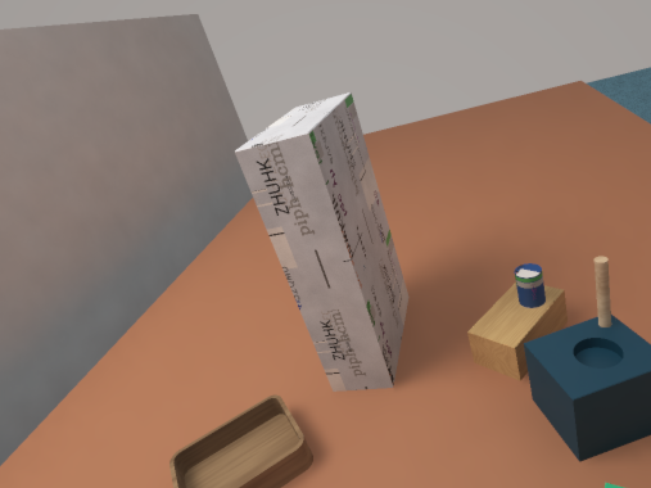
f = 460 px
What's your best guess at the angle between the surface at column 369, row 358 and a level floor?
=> 90°
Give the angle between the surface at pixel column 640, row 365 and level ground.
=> 0°
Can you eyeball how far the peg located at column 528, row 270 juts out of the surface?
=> 3.1 centimetres
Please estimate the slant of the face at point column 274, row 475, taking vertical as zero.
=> 0°
